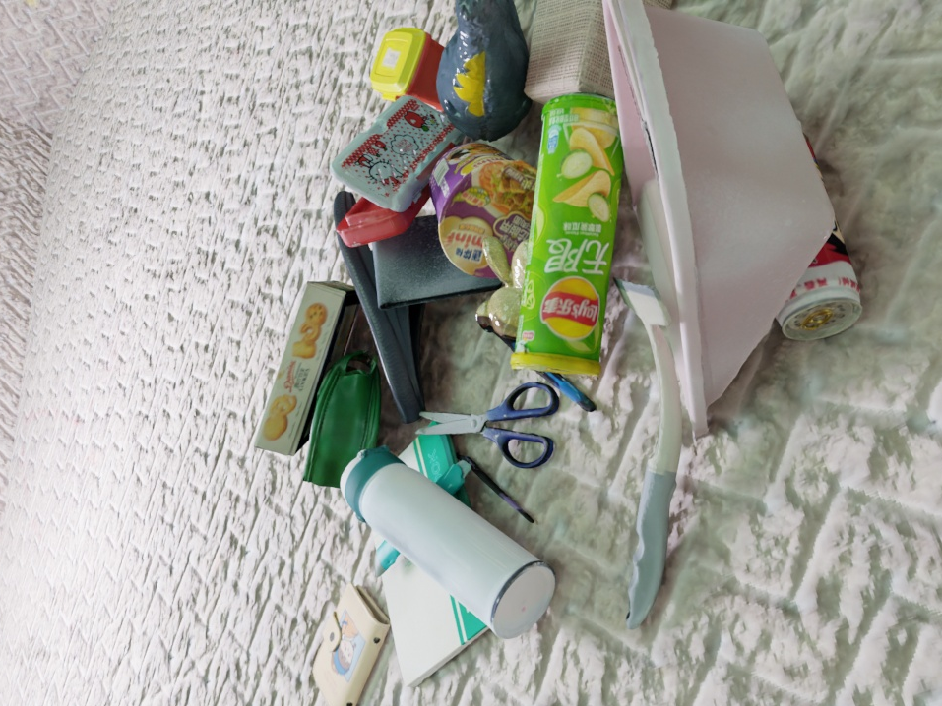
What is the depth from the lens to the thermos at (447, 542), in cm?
76.6
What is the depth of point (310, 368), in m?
0.97
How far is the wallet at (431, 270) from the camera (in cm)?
88.0
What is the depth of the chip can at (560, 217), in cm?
71.3
